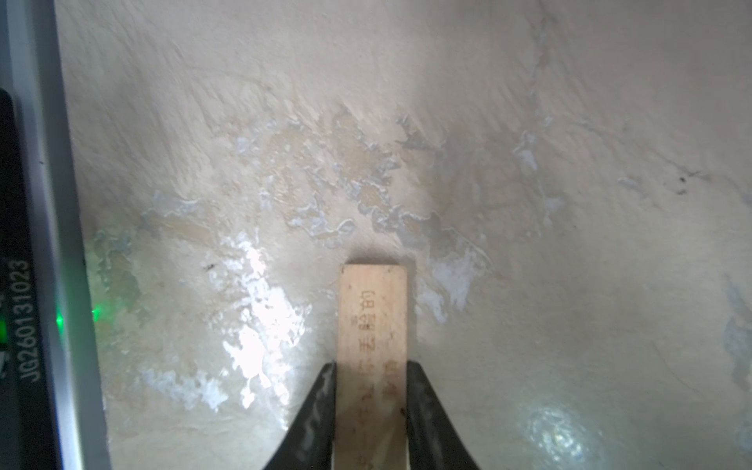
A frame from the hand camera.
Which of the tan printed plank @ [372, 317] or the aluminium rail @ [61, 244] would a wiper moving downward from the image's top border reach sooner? The aluminium rail
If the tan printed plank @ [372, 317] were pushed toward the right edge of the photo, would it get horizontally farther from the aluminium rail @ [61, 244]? Yes
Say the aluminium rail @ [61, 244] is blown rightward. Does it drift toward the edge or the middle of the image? The middle
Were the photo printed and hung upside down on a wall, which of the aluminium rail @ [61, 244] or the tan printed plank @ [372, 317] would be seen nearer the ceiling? The tan printed plank
